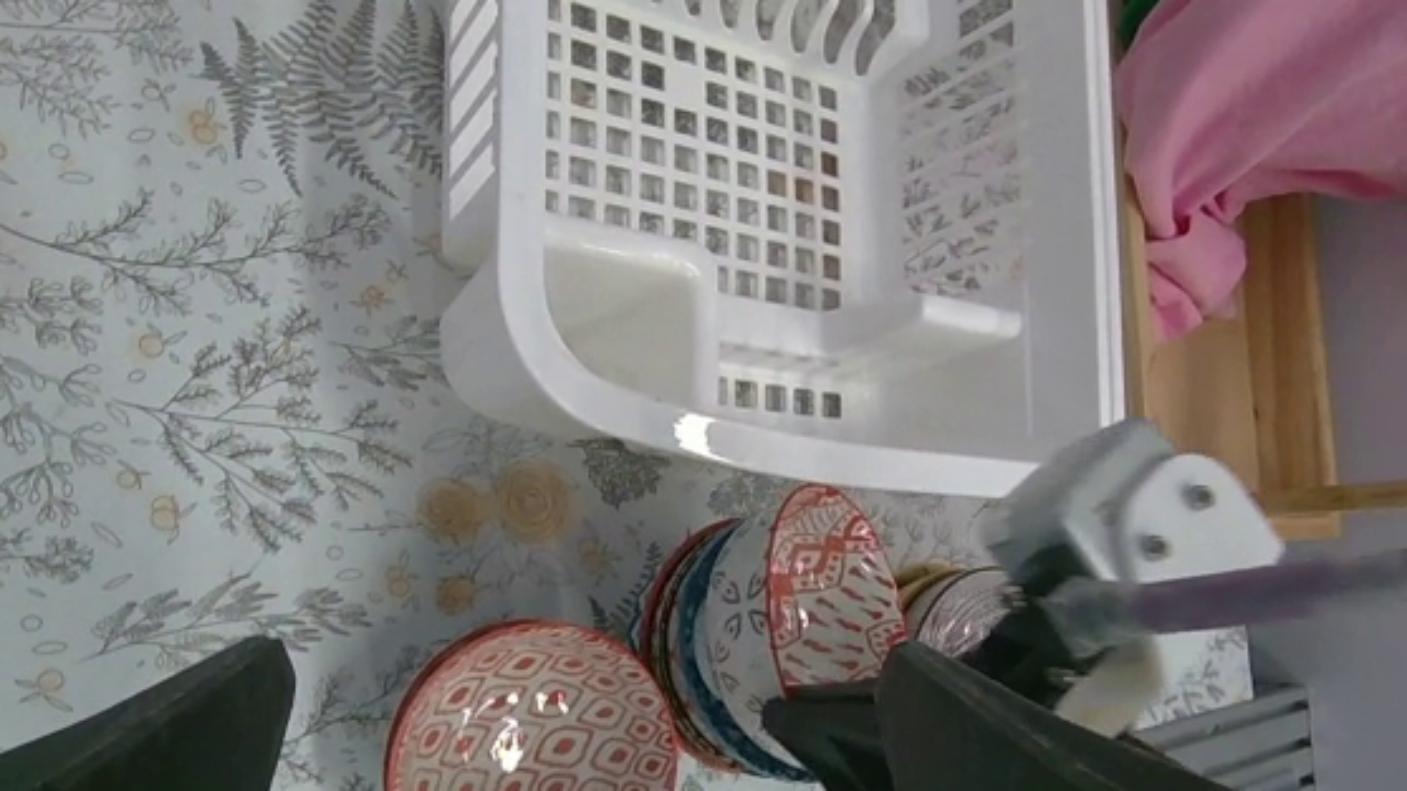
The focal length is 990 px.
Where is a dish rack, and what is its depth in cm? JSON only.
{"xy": [781, 195], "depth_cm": 54.2}
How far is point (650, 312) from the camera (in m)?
0.403
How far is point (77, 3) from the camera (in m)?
0.385
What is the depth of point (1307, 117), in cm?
57.9
